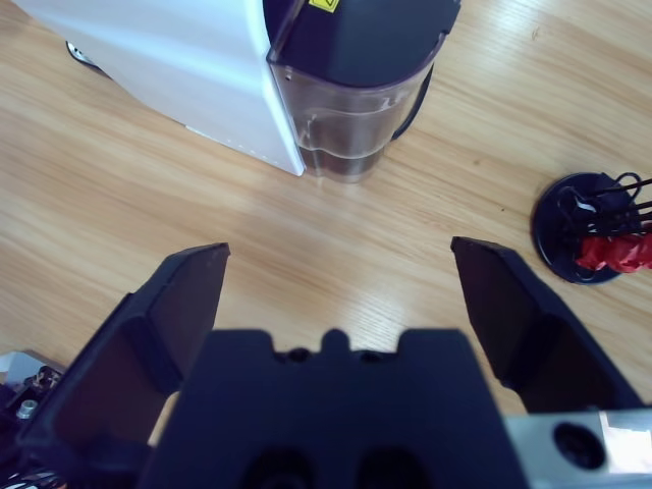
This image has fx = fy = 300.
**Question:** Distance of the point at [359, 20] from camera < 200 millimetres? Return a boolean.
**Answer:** true

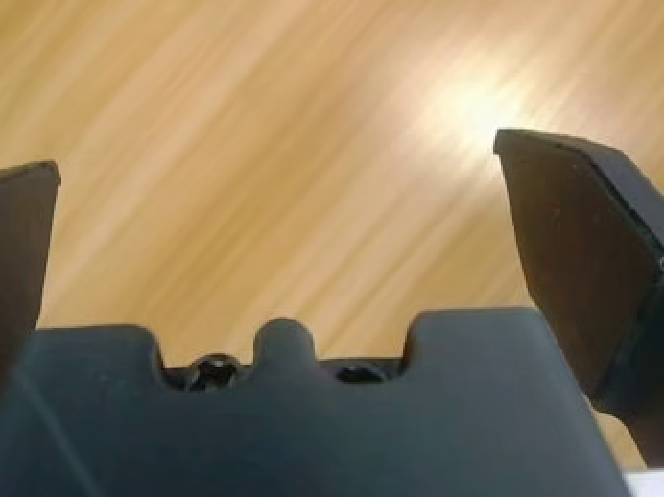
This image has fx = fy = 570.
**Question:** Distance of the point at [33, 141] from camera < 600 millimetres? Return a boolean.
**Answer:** true

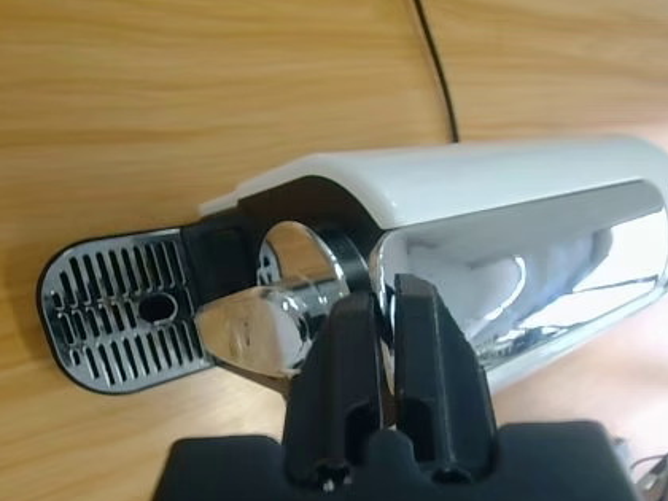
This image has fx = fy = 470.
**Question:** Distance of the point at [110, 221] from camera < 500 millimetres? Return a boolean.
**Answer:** true

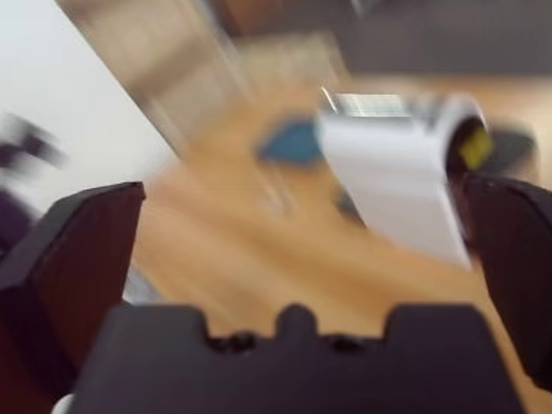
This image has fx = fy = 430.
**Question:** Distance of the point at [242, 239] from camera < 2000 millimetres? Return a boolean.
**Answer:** true

